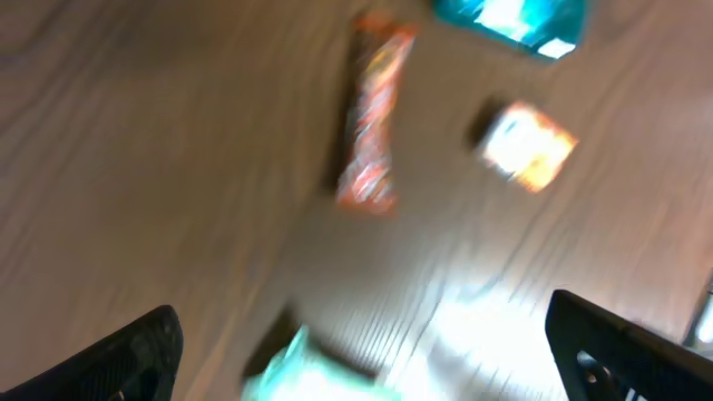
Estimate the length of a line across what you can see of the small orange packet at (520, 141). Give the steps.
Real size ≈ 7.7 cm
Endpoints: (494, 124), (559, 168)
Size in pixels = √((559 − 494)² + (168 − 124)²) = 78 px
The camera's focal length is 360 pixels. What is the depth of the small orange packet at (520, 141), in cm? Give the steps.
Distance from the camera = focal length × real size / size in pixels = 360 × 7.7 / 78 = 35.5 cm
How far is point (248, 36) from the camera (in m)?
0.330
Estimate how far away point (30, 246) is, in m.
0.310
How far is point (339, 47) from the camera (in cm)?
34.1
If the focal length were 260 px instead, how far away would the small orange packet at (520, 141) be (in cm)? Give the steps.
Distance from the camera = focal length × real size / size in pixels = 260 × 7.7 / 78 = 25.7 cm
